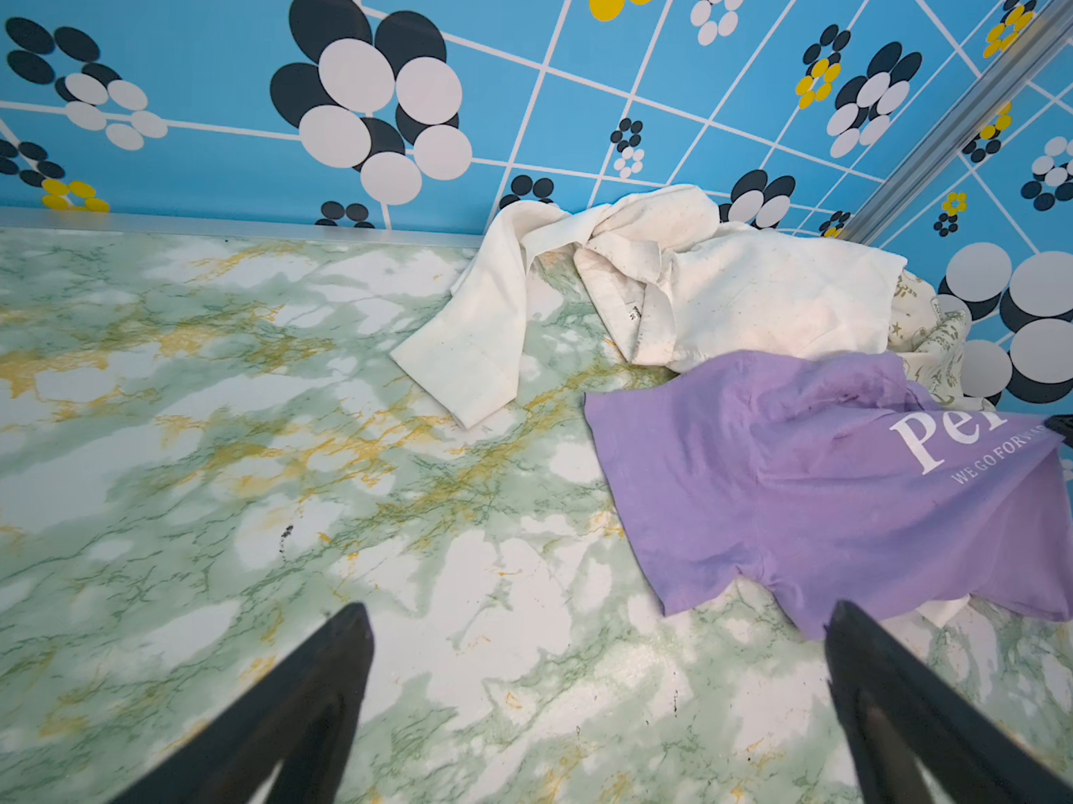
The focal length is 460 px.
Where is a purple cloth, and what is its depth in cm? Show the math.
Position in the image: (796, 473)
Edge pixels: (617, 507), (1062, 474)
Size in pixels = √((1062 - 617)² + (507 - 474)²) = 446 px
Real size ≈ 38.5 cm
Depth = focal length × real size / size in pixels = 460 × 38.5 / 446 = 39.7 cm
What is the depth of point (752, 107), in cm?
54.0
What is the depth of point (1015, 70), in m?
0.59
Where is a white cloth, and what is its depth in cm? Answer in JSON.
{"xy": [699, 290], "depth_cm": 52.8}
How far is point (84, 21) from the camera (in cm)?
30.8
